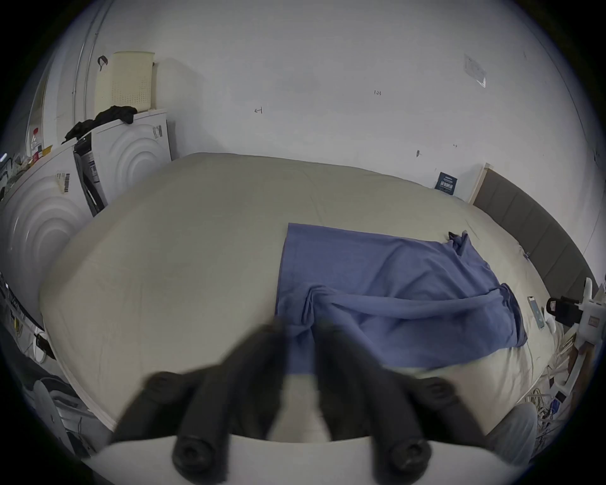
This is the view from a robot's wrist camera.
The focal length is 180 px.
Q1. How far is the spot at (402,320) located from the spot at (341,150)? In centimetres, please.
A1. 95.0 cm

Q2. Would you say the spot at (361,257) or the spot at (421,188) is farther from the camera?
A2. The spot at (421,188)

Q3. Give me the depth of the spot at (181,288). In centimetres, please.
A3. 24.4 cm

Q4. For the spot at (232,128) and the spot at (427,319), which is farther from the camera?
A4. The spot at (232,128)

